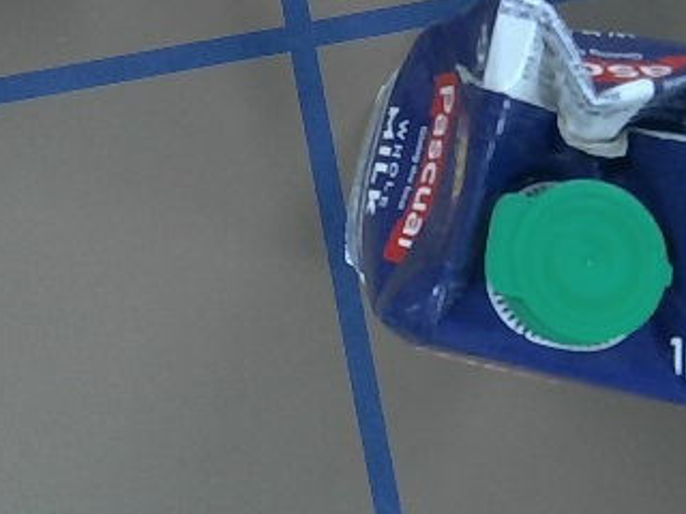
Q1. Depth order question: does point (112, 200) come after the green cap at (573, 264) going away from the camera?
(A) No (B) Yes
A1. (B)

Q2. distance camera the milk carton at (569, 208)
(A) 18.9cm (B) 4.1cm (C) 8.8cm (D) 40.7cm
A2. (A)

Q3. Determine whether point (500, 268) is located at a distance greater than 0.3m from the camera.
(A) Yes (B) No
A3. (B)

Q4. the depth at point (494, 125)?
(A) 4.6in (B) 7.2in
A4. (B)

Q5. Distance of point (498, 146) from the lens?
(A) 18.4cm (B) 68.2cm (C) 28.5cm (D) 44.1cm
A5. (A)

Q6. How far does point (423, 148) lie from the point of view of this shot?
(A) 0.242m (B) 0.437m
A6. (A)

